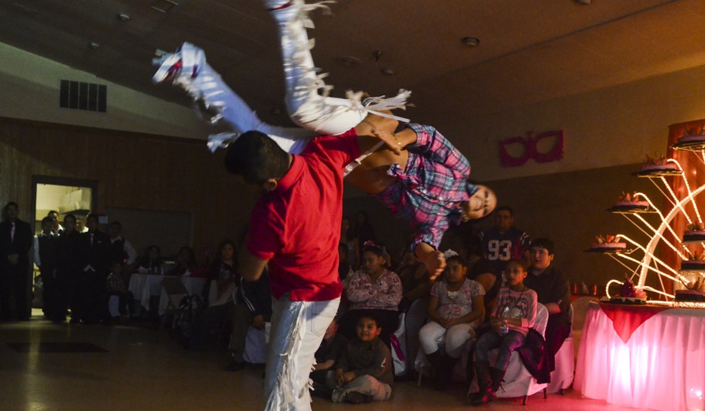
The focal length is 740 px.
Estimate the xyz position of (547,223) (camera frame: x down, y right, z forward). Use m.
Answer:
(0.18, 1.92, 7.32)

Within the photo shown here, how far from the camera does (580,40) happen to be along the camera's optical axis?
5.86 metres

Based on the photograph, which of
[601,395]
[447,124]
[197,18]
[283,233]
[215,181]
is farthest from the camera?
[215,181]

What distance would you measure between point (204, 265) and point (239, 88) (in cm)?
227

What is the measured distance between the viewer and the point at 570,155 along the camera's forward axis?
7047mm

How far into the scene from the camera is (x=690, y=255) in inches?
185

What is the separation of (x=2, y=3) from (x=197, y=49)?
7541mm

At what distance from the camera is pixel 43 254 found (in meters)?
10.1

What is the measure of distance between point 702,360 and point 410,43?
3656 millimetres

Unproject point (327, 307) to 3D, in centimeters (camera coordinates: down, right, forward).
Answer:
(34, -8, 245)

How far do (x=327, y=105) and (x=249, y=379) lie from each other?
3870mm

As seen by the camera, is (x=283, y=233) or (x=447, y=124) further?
(x=447, y=124)

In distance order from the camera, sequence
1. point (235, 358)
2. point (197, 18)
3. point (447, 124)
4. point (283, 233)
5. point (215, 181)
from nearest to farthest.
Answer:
1. point (283, 233)
2. point (235, 358)
3. point (197, 18)
4. point (447, 124)
5. point (215, 181)

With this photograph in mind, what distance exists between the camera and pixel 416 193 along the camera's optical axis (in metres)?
2.73

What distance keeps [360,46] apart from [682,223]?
3212 millimetres

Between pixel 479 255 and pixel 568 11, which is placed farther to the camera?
pixel 479 255

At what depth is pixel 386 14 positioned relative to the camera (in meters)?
6.16

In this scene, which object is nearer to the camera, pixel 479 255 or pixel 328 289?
pixel 328 289

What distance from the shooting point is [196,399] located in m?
4.74

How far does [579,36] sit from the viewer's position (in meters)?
5.79

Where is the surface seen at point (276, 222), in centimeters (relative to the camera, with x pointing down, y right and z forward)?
(5, -22, 218)

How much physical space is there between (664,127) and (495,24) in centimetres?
167

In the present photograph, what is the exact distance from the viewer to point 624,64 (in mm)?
6148
